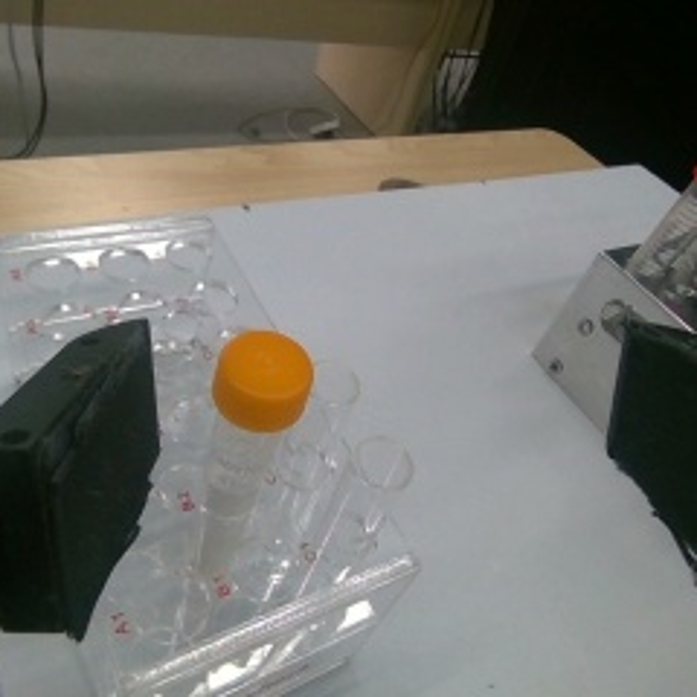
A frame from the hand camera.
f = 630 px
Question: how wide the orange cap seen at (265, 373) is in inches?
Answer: Around 0.8 inches

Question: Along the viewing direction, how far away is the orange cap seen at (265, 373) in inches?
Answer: Around 5.2 inches

